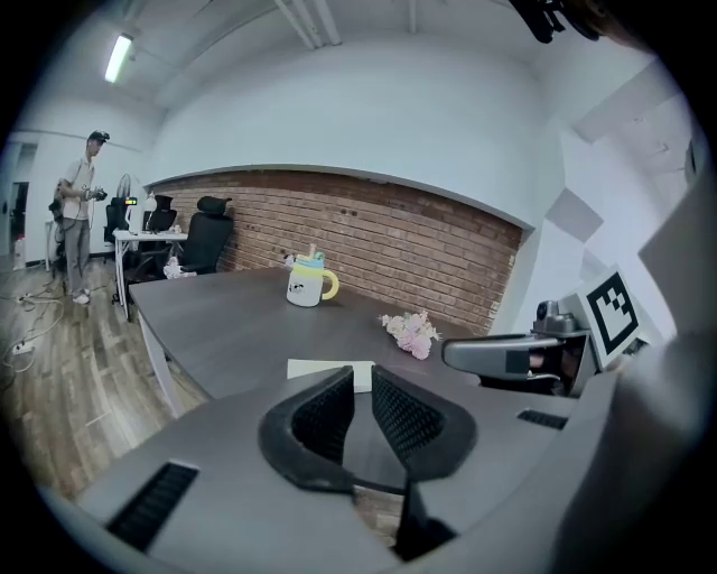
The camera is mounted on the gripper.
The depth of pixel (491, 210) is 30 in.
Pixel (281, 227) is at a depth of 44 in.
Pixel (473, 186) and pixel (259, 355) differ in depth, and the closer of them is pixel (259, 355).
